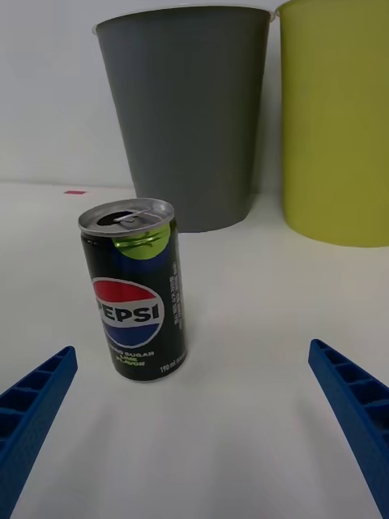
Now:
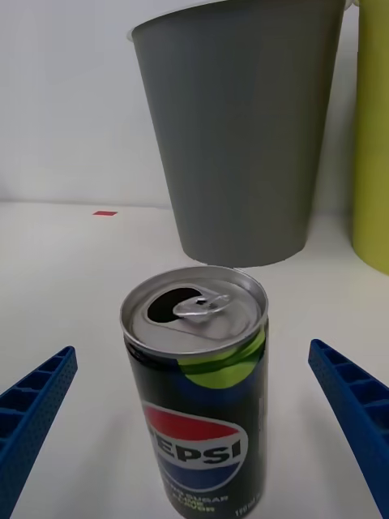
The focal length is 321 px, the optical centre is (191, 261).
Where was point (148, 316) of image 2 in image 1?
[98, 223]
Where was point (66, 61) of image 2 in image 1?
[38, 48]
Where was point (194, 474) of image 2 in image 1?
[129, 332]
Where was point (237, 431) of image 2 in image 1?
[154, 296]
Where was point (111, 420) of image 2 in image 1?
[75, 331]
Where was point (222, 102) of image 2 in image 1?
[170, 90]
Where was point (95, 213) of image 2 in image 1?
[65, 192]
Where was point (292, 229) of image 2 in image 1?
[233, 200]
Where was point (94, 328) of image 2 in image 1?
[62, 276]
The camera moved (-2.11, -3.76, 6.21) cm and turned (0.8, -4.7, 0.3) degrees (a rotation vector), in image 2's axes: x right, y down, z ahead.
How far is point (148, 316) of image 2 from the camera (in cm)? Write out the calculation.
Same point in image 1: (98, 223)
Lens distortion: small
Without the rotation = (98, 223) rotated by (-0.8, 4.7, -0.3) degrees = (126, 229)
Parallax in y = 229 - 316 = -87 px
Pixels from centre = 229 - 261 = -32 px
Depth = (focal length * move down - pixels from centre * move ahead) / parallax = (321 * (-3.76) - (-32) * 6.21) / (-87) = (-1206.96 - (-198.72)) / (-87) = -1008.24 / (-87) = 11.6 cm
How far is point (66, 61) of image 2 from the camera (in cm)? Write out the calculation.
Same point in image 1: (38, 48)
Lens distortion: too large to triangulate
Depth: about 50.2 cm
